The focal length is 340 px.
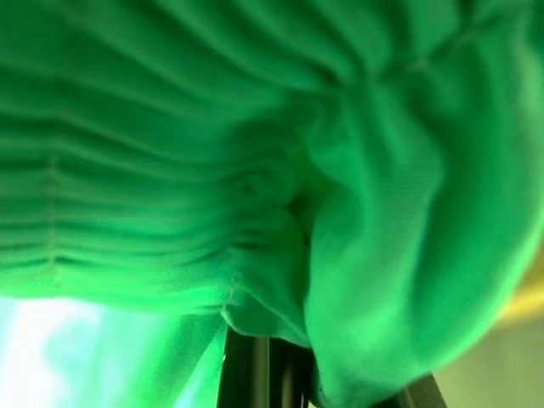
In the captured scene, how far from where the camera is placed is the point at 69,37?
0.390 feet

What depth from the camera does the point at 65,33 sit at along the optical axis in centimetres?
11.8

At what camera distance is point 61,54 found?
0.12 m
